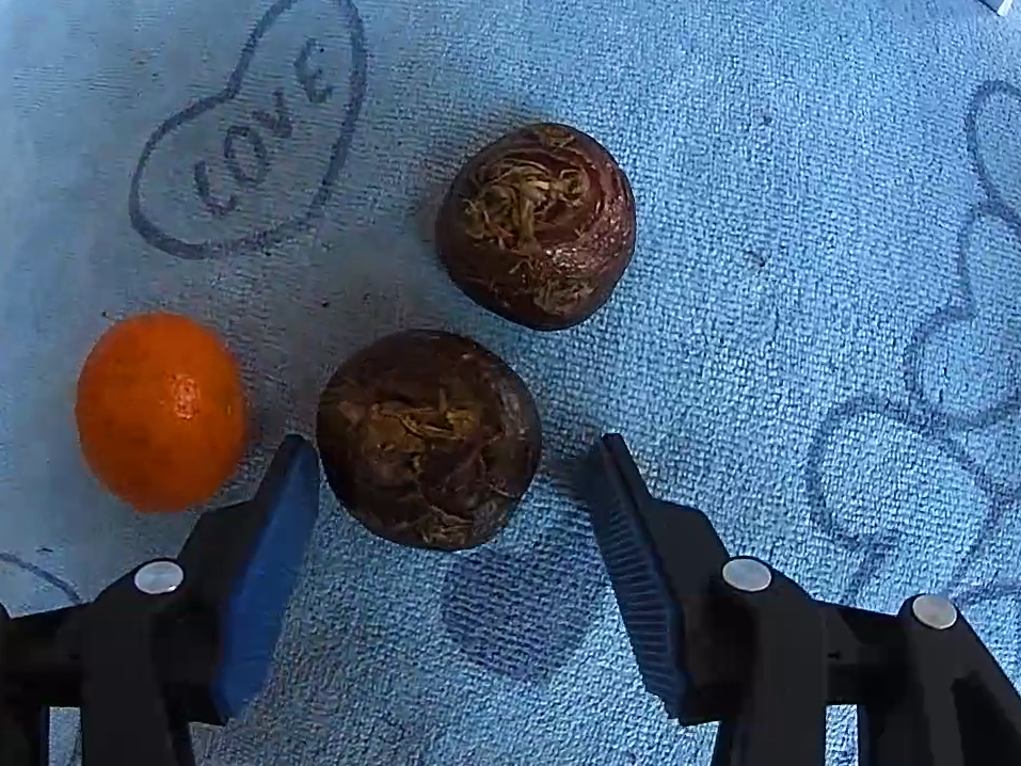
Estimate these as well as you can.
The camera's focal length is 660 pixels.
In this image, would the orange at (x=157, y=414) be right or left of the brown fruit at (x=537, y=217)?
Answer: left
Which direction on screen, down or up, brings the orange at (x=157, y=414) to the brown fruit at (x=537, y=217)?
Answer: up
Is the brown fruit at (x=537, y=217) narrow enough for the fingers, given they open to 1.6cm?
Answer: No
